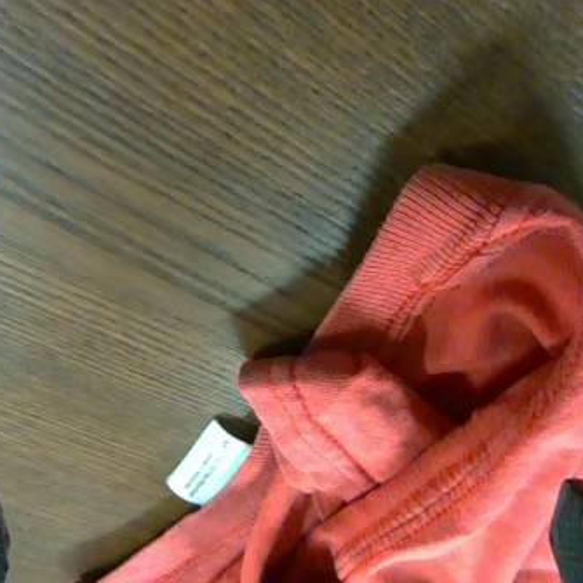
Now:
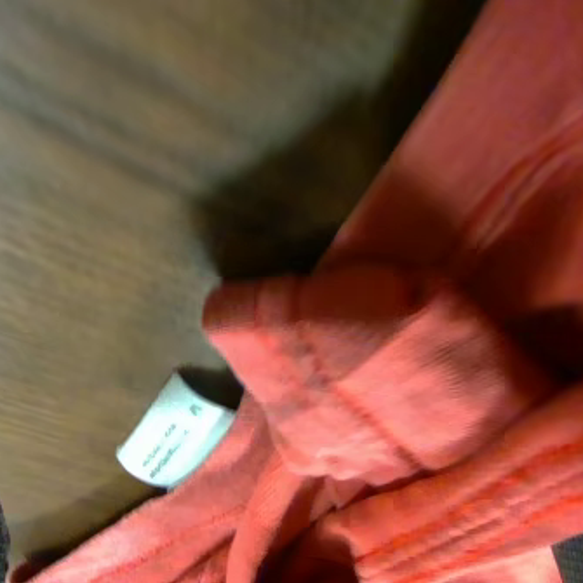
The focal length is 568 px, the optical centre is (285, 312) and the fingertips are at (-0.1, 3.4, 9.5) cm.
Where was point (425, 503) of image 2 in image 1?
[377, 504]
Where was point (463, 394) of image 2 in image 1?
[390, 424]
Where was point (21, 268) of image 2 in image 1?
[128, 350]
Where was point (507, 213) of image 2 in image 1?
[407, 323]
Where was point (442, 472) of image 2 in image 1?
[385, 483]
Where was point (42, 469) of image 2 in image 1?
[111, 493]
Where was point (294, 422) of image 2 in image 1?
[291, 446]
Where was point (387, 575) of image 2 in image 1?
[353, 559]
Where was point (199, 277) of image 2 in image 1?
[235, 357]
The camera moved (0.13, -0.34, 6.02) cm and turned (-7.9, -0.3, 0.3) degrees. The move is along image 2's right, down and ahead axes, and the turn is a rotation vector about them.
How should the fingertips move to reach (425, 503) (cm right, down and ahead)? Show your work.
Same point in image 1: (377, 504)
Lens distortion: small
With the camera's turn undone = (377, 504) rotated by (7.9, 0.3, -0.3) degrees = (377, 420)
Parallax in y = 420 - 503 = -83 px
Pixels from centre = 420 - 312 = 108 px
Depth = (focal length · move down - pixels from centre · move ahead) / parallax = (568 · (-0.34) - 108 · 6.02) / (-83) = (-193.12 - 650.16) / (-83) = -843.28 / (-83) = 10.2 cm
Right of the camera = (x - centre x) · depth / focal length = (425 - 285) · 10.2 / 568 = 2.5 cm
Down from the camera = (y - centre y) · depth / focal length = (503 - 312) · 10.2 / 568 = 3.4 cm
Offset = (right, down, depth) - fingertips = (2.5, 3.4, 10.2) - (-0.1, 3.4, 9.5) = (2.6, 0.0, 0.7) cm
Is that point where the fingertips would close? maybe
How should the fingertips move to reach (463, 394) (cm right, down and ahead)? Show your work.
Same point in image 1: (390, 424)
Lens distortion: small
With the camera's turn undone = (390, 424) rotated by (7.9, 0.3, -0.3) degrees = (392, 344)
Parallax in x = 392 - 463 = -71 px
Pixels from centre = 392 - 285 = 107 px
Depth = (focal length · move right - pixels from centre · move ahead) / parallax = (568 · 0.13 - 107 · 6.02) / (-71) = (73.84 - 644.14) / (-71) = -570.3 / (-71) = 8.0 cm
Right of the camera = (x - centre x) · depth / focal length = (463 - 285) · 8.0 / 568 = 2.5 cm
Down from the camera = (y - centre y) · depth / focal length = (394 - 312) · 8.0 / 568 = 1.2 cm
Offset = (right, down, depth) - fingertips = (2.5, 1.2, 8.0) - (-0.1, 3.4, 9.5) = (2.6, -2.2, -1.5) cm
Is that point where the fingertips would close? no
